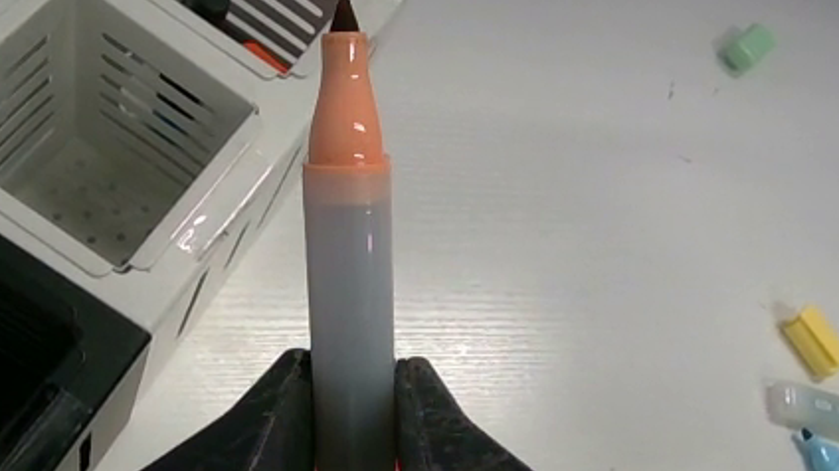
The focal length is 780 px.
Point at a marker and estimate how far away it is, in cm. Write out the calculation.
Pixel: (349, 165)
Endpoints: (309, 301), (392, 300)
Size in the image = √((392 - 309)² + (301 - 300)²) = 83 px
Real size ≈ 1.3 cm
Depth = focal length × real size / size in the image = 780 × 1.3 / 83 = 12.2 cm
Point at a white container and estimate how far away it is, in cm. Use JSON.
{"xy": [80, 113], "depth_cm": 32.3}
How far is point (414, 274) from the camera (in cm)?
40.9
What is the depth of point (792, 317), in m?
0.494
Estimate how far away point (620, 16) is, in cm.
54.0
